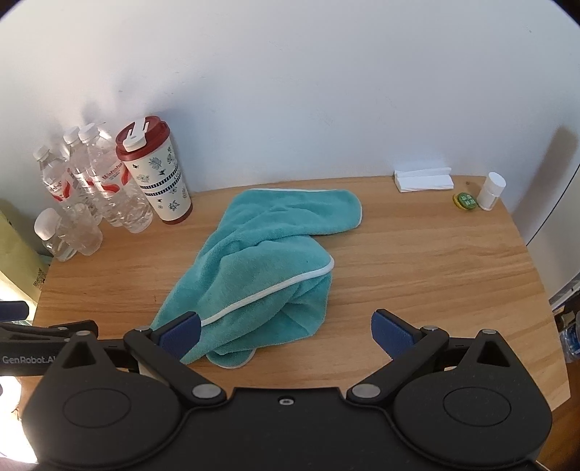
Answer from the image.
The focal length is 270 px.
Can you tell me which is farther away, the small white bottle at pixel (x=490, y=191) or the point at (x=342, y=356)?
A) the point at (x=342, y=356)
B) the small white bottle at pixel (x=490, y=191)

B

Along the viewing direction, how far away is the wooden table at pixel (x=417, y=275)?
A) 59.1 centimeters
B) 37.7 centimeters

B

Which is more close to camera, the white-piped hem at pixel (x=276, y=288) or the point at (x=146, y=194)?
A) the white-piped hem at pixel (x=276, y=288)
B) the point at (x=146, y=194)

A

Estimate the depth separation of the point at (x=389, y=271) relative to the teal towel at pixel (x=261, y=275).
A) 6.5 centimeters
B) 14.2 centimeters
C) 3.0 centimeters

A

